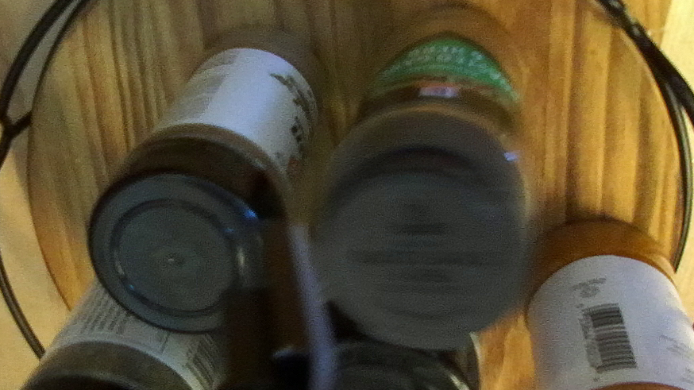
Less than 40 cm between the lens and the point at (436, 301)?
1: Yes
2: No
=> 1: Yes
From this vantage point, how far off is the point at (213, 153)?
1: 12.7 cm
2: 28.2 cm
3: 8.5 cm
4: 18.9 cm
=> 4: 18.9 cm
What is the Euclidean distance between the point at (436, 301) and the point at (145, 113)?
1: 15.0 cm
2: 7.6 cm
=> 1: 15.0 cm
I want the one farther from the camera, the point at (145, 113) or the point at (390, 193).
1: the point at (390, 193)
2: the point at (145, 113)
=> 2: the point at (145, 113)
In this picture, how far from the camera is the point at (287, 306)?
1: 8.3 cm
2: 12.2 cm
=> 2: 12.2 cm
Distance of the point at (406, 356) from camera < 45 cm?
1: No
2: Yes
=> 2: Yes
